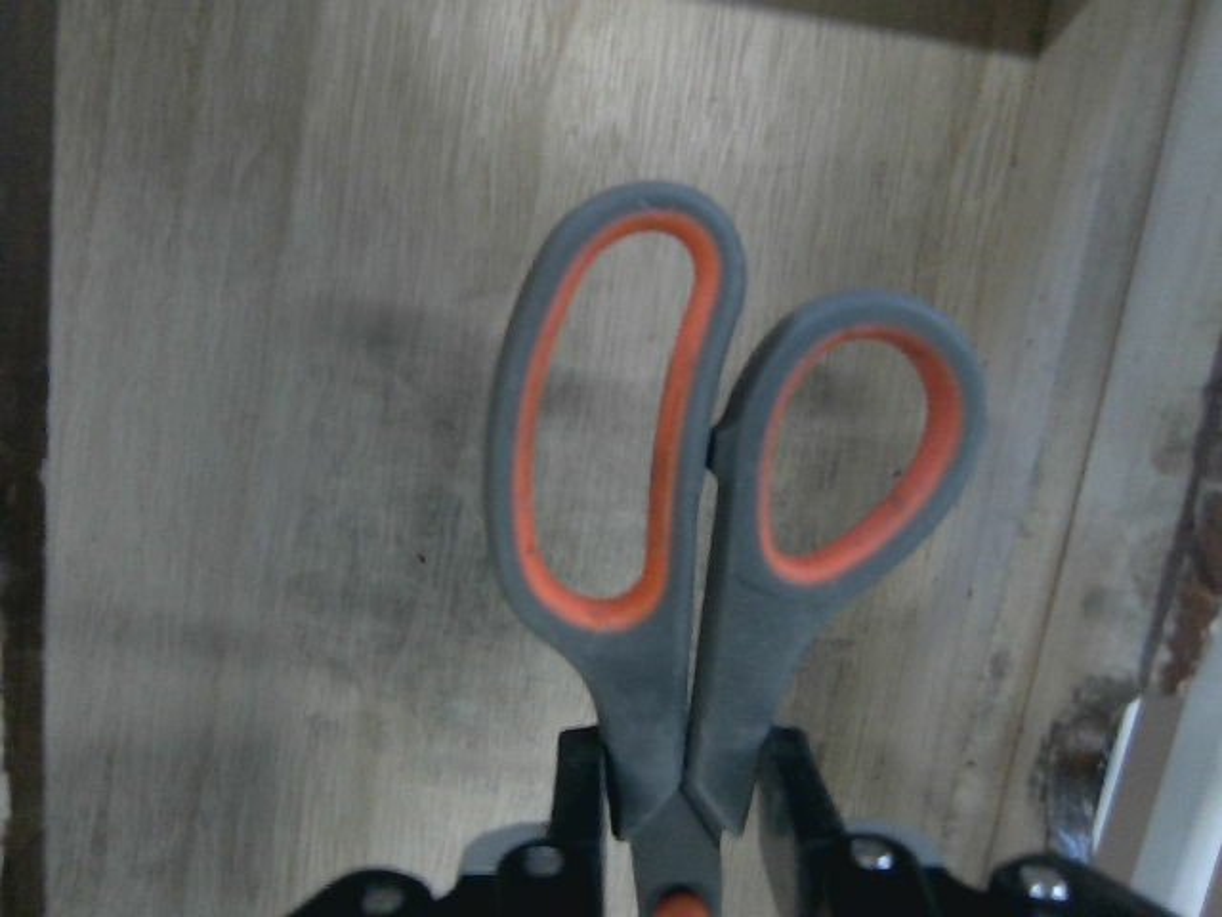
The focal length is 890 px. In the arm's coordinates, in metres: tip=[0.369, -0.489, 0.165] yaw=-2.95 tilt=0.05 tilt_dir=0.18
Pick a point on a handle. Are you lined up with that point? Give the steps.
Handle: pixel (625, 640)
Spot straight below the gripper: (680, 781)
Offset right in the picture ≈ -0.009 m
Offset up in the picture ≈ 0.031 m
Picture right, in the arm's axes = (cos(yaw), sin(yaw)) = (cos(-2.95), sin(-2.95)) = (-0.982, -0.190)
Picture up, in the arm's axes = (-sin(yaw), cos(yaw)) = (0.190, -0.982)
Move = offset right × picture right + offset up × picture up = -0.009 × (-0.982, -0.190) + 0.031 × (0.190, -0.982) = (0.015, -0.029) m
New position = tip + move = (0.369, -0.489) + (0.015, -0.029) = (0.384, -0.518) m
Length of the move = √(0.015² + (-0.029)²) = 0.033 m
Lined up (within 0.02 m)? 0.033 ≥ 0.02, so no
